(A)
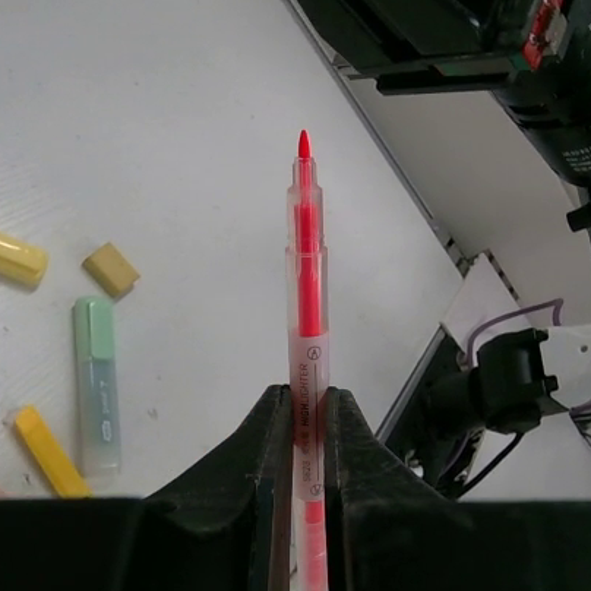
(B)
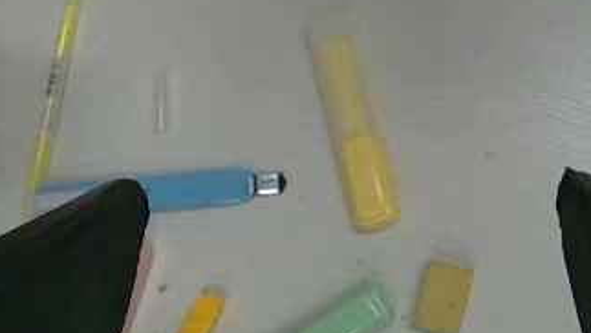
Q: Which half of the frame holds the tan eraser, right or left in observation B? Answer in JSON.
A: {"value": "right"}
